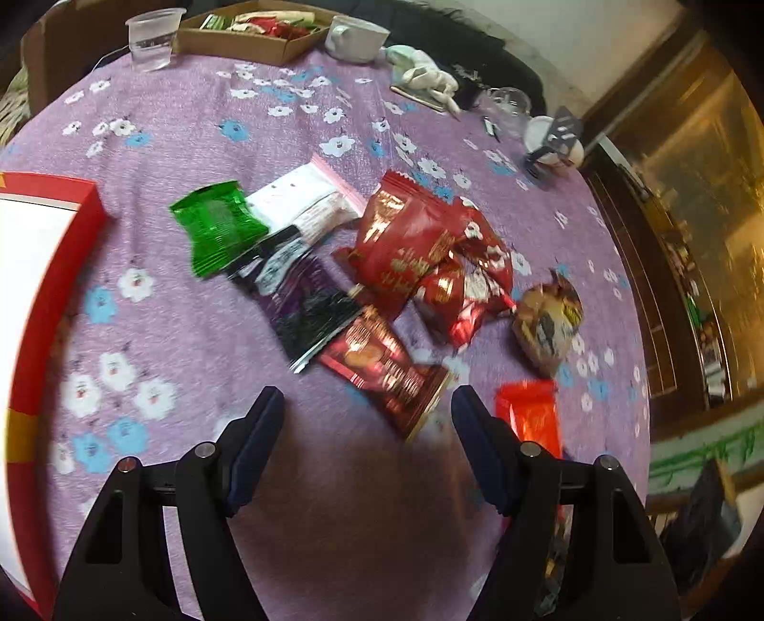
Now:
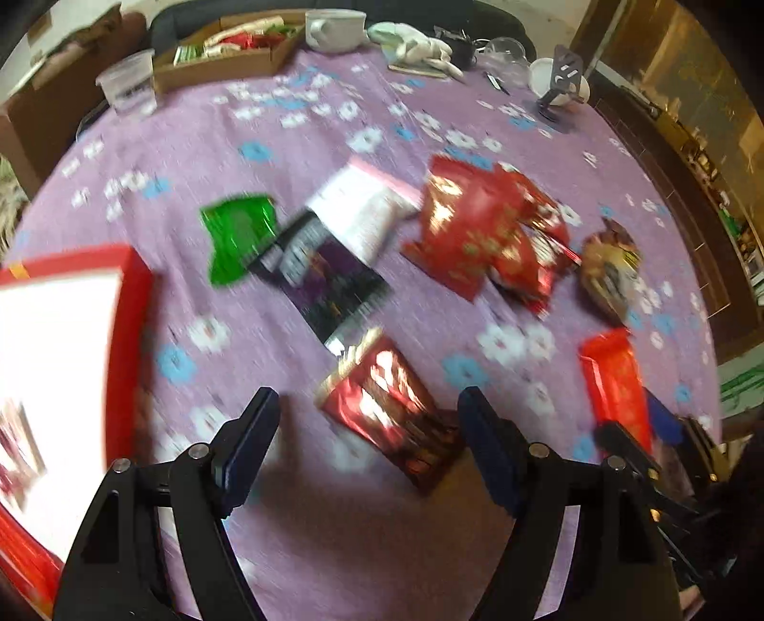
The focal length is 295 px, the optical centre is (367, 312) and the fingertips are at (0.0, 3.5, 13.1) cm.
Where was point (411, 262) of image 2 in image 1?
[340, 266]
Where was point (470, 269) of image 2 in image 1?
[394, 286]
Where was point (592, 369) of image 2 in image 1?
[508, 414]
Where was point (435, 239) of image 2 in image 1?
[364, 248]
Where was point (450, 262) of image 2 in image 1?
[375, 274]
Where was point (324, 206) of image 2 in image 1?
[271, 194]
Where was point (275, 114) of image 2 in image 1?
[266, 101]
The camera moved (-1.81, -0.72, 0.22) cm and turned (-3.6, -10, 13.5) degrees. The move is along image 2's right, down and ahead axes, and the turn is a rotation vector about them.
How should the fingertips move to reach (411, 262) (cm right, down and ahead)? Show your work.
In image 1: (340, 266)
Lens distortion: small
With the camera's turn undone = (340, 266) rotated by (3.6, 10, -13.5) degrees = (379, 249)
Shift in x = 379 - 411 = -32 px
Pixels from centre = 379 - 367 = 12 px
Depth = (focal length × move right - pixels from centre × move ahead) / shift = (295 × (-1.81) - 12 × 0.22) / (-32) = (-533.95 - 2.64) / (-32) = -536.59 / (-32) = 16.8 cm
Right of the camera = (x - centre x) × depth / focal length = (411 - 367) × 16.8 / 295 = 2.5 cm
Down from the camera = (y - centre y) × depth / focal length = (262 - 312) × 16.8 / 295 = -2.8 cm
Offset = (right, down, depth) - fingertips = (2.5, -2.8, 16.8) - (0.0, 3.5, 13.1) = (2.5, -6.3, 3.7) cm
Between the fingers? no
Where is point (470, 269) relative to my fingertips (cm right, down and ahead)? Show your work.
In image 1: (394, 286)
Lens distortion: too large to triangulate
Depth ≈ 14.3 cm
Right of the camera ≈ 5.3 cm
Down from the camera ≈ -2.2 cm
Offset = (right, down, depth) - fingertips = (5.3, -2.2, 14.3) - (0.0, 3.5, 13.1) = (5.3, -5.7, 1.2) cm
Between the fingers? no
